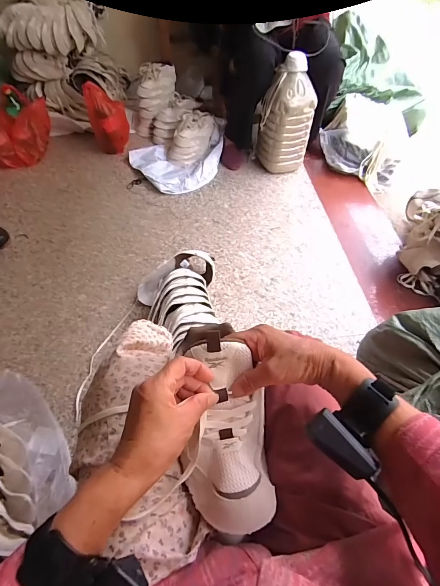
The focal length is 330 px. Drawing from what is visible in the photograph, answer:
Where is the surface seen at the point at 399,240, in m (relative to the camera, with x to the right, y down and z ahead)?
(0.626, -0.185, 1.169)

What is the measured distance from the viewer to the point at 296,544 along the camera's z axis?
336mm

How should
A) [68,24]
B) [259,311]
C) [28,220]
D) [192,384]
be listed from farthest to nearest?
[68,24] > [28,220] > [259,311] > [192,384]

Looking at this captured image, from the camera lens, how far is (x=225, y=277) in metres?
1.076

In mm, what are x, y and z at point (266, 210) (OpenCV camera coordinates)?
(176, -316, 1277)

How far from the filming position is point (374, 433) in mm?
320

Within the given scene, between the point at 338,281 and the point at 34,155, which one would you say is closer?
the point at 338,281

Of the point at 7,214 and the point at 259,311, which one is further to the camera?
the point at 7,214

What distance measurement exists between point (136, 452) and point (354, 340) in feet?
2.605

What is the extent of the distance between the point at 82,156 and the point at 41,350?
37.97 inches

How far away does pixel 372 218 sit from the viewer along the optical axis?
49.33 inches

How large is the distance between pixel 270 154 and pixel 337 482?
1.264m

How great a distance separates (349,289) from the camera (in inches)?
41.44

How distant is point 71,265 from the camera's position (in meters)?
1.100

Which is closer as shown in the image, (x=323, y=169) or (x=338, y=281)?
(x=338, y=281)

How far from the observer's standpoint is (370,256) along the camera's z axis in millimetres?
1143

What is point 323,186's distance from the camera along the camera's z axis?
4.879 feet

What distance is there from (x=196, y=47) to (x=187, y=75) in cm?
13.6

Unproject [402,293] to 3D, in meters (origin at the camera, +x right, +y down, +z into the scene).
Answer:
(0.560, 0.001, 1.026)

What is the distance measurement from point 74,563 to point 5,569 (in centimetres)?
4.9

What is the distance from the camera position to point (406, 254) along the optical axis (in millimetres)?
1050

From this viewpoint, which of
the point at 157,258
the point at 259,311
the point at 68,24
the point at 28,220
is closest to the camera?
the point at 259,311

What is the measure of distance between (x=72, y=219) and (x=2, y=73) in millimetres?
826
